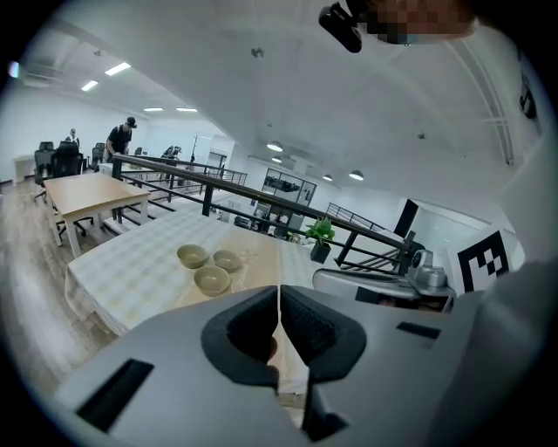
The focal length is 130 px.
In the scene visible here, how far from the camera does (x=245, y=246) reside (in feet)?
2.368

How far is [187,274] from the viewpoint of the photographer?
1.321ft

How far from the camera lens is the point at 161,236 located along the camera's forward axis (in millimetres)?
518

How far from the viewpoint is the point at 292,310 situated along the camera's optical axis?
0.269 ft

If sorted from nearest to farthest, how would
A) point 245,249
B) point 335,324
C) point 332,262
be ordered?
point 335,324
point 245,249
point 332,262

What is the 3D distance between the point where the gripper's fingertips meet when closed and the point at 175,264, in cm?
52.4

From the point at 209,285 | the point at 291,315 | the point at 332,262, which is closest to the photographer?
the point at 291,315

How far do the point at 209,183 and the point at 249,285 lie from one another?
2.902 ft

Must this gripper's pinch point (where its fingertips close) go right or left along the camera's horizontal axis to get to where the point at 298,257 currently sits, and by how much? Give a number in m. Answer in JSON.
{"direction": "right", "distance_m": 0.116}

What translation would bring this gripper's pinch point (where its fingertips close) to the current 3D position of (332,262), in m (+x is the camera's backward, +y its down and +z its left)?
(-0.756, 0.236, -0.371)

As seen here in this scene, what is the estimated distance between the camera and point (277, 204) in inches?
40.98

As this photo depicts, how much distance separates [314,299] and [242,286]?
0.455 m

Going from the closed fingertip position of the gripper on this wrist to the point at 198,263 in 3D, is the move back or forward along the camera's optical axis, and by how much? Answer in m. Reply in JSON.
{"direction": "forward", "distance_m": 0.323}

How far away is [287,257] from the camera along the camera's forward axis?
765 millimetres

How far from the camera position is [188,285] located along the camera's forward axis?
36.5 centimetres

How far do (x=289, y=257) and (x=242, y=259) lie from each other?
0.924 feet

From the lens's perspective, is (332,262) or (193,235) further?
(332,262)

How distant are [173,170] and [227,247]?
0.932 meters

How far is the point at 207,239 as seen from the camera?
0.648 metres

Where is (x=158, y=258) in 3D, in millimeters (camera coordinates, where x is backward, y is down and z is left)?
(-400, 148, 472)

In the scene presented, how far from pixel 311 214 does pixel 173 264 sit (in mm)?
956

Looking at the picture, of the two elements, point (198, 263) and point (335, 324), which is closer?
point (335, 324)

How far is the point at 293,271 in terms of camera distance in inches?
25.84

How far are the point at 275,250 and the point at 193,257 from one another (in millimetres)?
456

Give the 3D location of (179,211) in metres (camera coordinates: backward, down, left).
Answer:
(-0.800, -0.066, 0.700)

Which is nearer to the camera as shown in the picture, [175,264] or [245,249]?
[175,264]

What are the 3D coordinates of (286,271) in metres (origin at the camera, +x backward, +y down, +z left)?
(-0.638, 0.251, -0.039)
